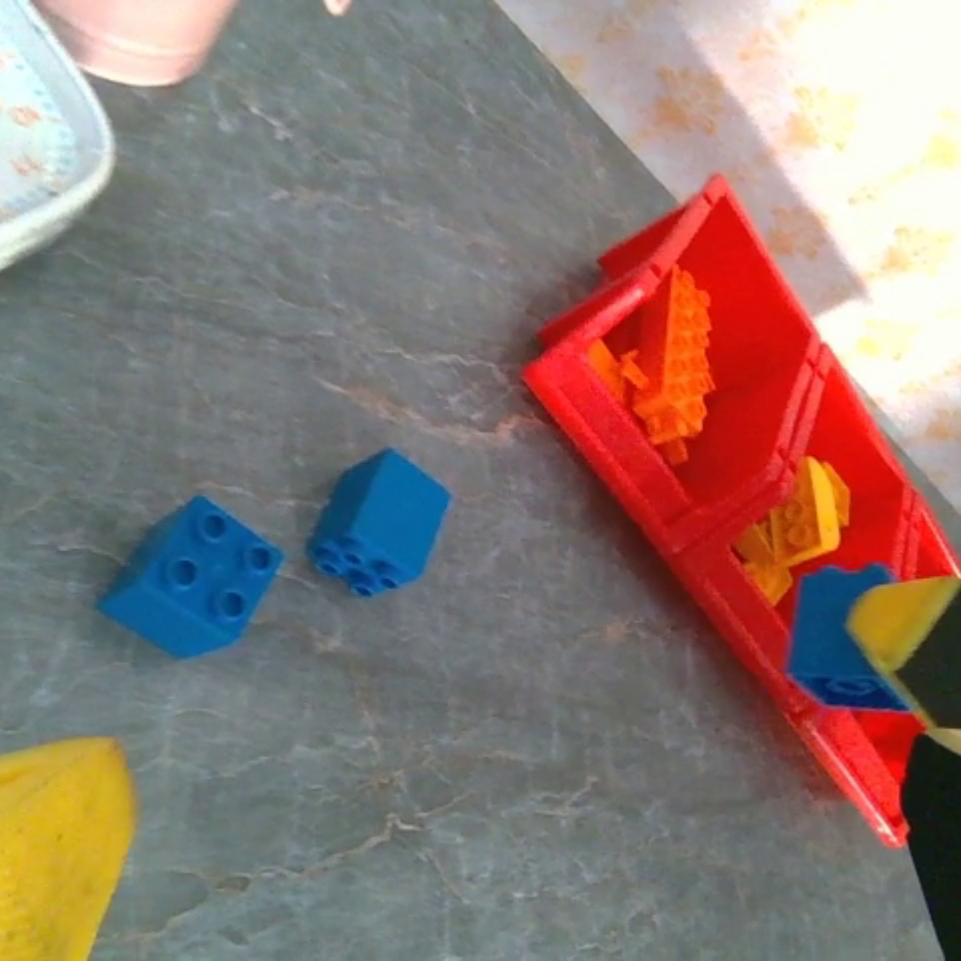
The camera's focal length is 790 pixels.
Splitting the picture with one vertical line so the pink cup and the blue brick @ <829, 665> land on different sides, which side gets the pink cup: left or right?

left

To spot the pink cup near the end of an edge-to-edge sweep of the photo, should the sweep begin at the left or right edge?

right

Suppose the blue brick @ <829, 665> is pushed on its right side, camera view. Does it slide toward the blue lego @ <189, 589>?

yes

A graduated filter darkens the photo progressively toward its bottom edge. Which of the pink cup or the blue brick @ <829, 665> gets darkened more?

the blue brick

